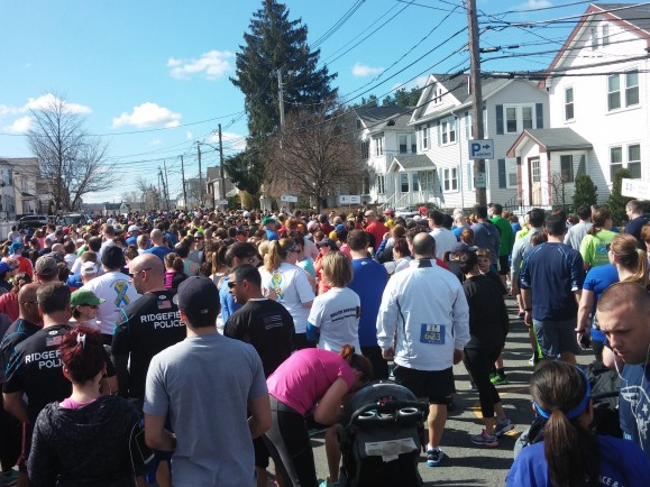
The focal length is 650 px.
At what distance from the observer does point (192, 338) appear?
137 inches

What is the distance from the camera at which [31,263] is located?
1177 cm

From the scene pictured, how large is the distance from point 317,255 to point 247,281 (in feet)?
19.5

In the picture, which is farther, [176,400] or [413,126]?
[413,126]

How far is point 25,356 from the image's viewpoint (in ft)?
13.4

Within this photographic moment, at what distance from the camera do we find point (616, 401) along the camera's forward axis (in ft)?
11.1

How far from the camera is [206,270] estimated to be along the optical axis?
28.6ft

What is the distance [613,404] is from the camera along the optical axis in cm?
337

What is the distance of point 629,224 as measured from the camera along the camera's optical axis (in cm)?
945

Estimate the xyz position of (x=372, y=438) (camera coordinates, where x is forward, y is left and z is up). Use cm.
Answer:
(404, -29, -122)

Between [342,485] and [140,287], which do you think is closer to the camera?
[342,485]

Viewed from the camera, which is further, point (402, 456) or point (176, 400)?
point (402, 456)

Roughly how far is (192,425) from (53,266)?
3895 millimetres

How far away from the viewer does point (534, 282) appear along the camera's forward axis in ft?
24.2

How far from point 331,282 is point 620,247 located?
247 cm

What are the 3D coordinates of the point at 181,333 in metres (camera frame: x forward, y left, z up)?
(4.97, 1.11, -0.70)

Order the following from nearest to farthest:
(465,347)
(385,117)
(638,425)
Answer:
1. (638,425)
2. (465,347)
3. (385,117)

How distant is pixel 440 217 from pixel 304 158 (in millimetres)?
30264

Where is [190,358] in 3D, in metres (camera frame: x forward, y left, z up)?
(3.38, 0.71, -0.60)

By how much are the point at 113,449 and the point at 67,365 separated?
0.49 meters

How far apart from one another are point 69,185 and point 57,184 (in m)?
1.73

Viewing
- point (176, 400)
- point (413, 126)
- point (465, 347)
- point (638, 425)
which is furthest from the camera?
point (413, 126)

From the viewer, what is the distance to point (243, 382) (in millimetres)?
3499
